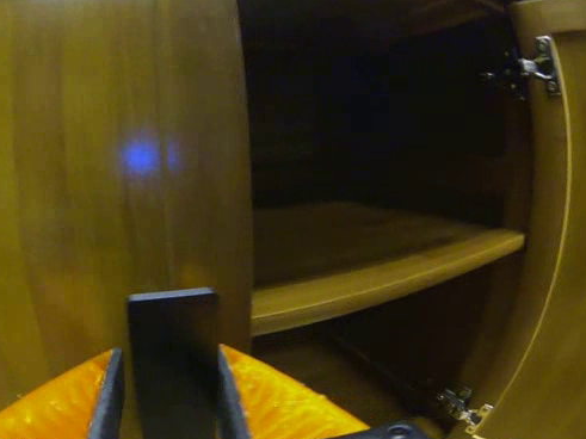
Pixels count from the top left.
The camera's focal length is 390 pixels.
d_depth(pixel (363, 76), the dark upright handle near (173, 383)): 32.5 cm
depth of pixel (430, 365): 39.2 cm
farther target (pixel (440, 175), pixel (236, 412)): Pixel (440, 175)
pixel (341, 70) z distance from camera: 48.6 cm
